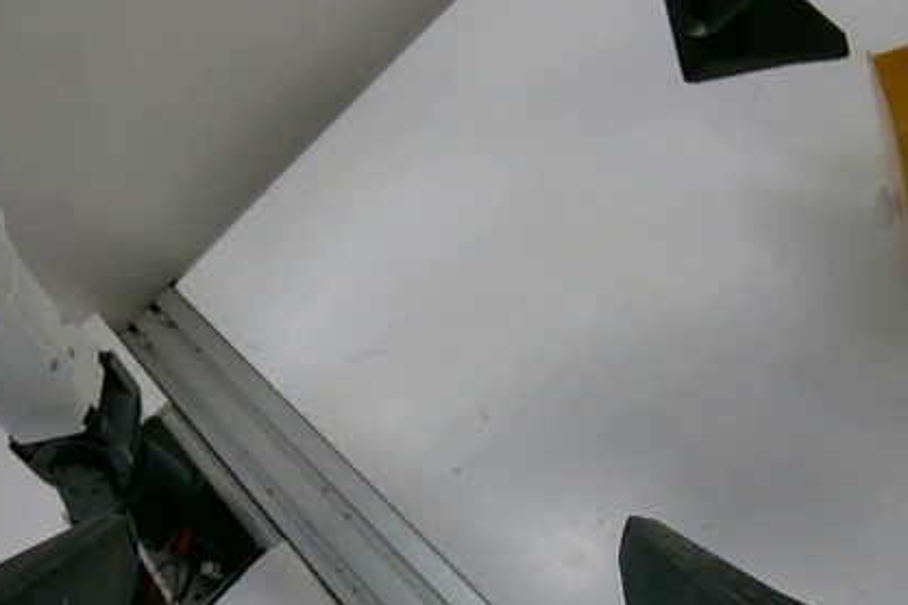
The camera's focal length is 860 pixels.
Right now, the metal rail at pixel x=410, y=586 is 0.38 m from the gripper tips.
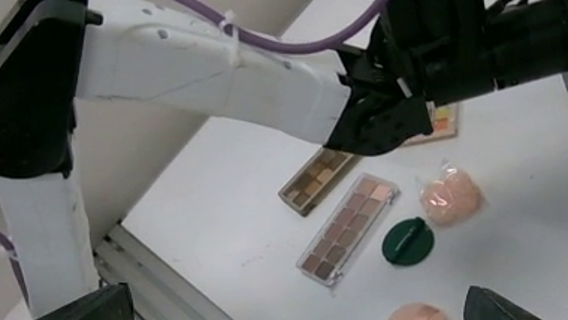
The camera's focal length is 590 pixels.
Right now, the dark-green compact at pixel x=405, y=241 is 0.43 m from the gripper tips.
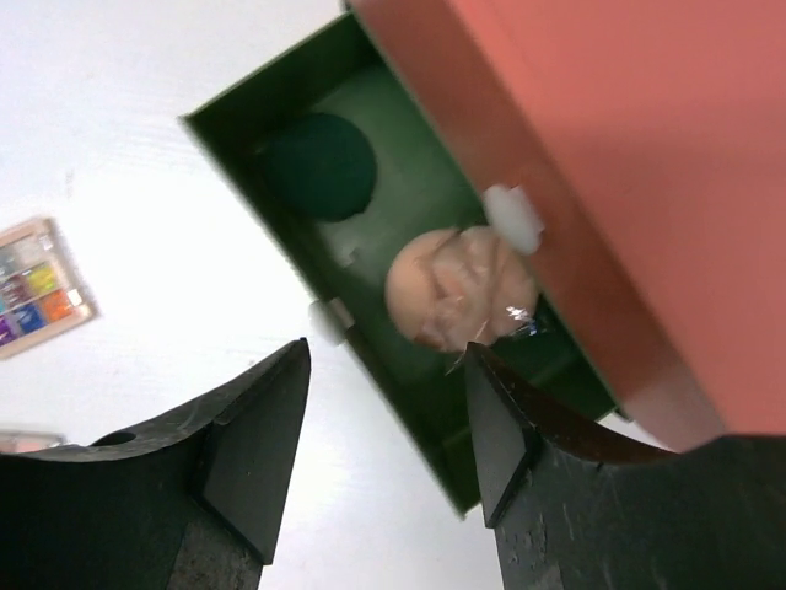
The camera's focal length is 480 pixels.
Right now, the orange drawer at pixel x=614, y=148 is 0.09 m from the gripper tips.
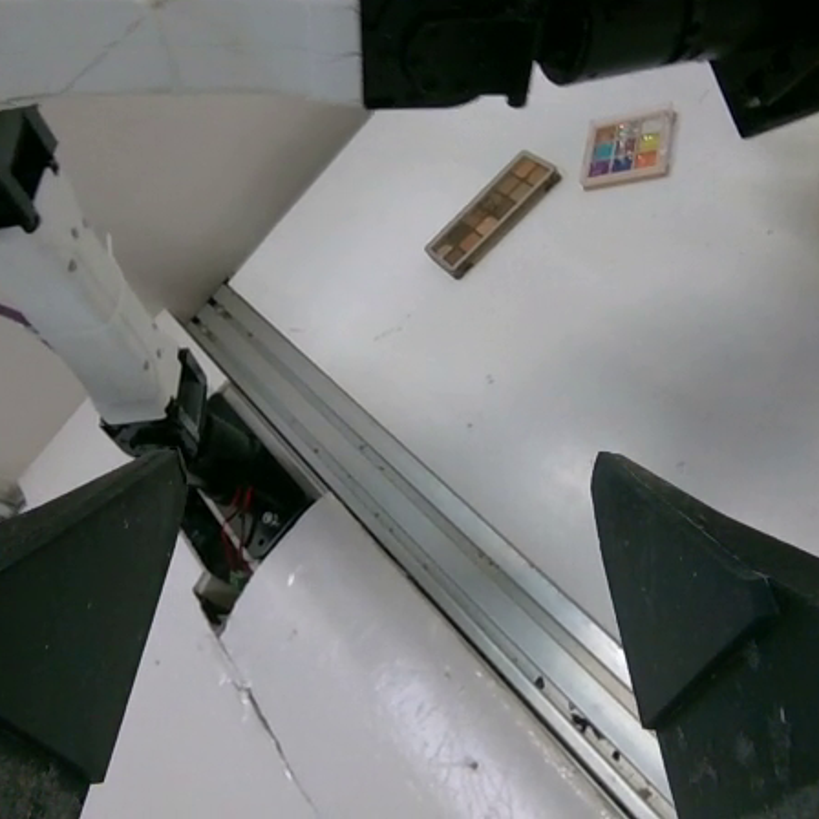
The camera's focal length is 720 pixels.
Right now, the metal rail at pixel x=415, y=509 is 0.40 m from the gripper tips.
